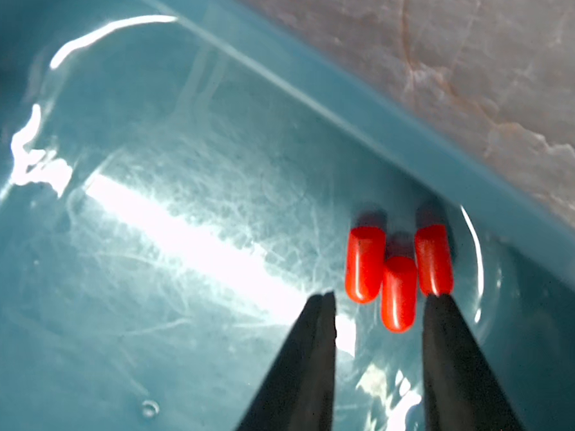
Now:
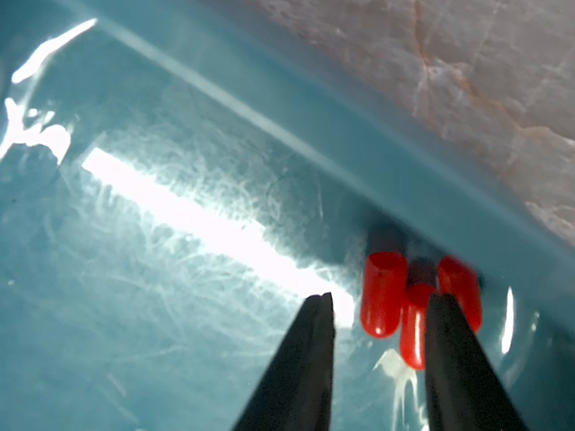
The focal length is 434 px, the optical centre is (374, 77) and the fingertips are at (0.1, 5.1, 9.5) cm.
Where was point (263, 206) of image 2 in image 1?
[258, 187]
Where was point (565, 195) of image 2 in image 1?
[536, 184]
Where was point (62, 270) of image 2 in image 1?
[82, 249]
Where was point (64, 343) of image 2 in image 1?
[82, 318]
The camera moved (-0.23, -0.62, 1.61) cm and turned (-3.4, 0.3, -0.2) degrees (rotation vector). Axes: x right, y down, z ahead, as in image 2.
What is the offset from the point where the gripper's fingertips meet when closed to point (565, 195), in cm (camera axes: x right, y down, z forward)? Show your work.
Match in image 1: (536, 184)
Lens distortion: small
Corrected for the turn = (536, 184) rotated by (3.4, -0.3, 0.2) degrees = (531, 157)
Parallax in y = 157 - 195 = -38 px
Pixels from centre = 157 - 77 = 80 px
Depth = (focal length * move down - pixels from centre * move ahead) / parallax = (434 * (-0.62) - 80 * 1.61) / (-38) = (-269.08 - 128.8) / (-38) = -397.88 / (-38) = 10.5 cm
Right of the camera: about 4.6 cm
Down from the camera: about 2.7 cm
From the fingertips = (right, down, depth) - fingertips = (4.6, 2.7, 10.5) - (0.1, 5.1, 9.5) = (4.5, -2.4, 1.0) cm
Between the fingers? no
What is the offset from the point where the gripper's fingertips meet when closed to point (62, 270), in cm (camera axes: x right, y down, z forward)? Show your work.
Match in image 1: (82, 249)
Lens distortion: small
Corrected for the turn = (82, 249) rotated by (3.4, -0.3, 0.2) degrees = (84, 219)
Parallax in y = 219 - 270 = -51 px
Pixels from centre = 219 - 77 = 142 px
Depth = (focal length * move down - pixels from centre * move ahead) / parallax = (434 * (-0.62) - 142 * 1.61) / (-51) = (-269.08 - 228.62) / (-51) = -497.7 / (-51) = 9.8 cm
Right of the camera: about -7.0 cm
Down from the camera: about 4.1 cm
From the fingertips = (right, down, depth) - fingertips = (-7.0, 4.1, 9.8) - (0.1, 5.1, 9.5) = (-7.1, -1.0, 0.3) cm
Between the fingers? no
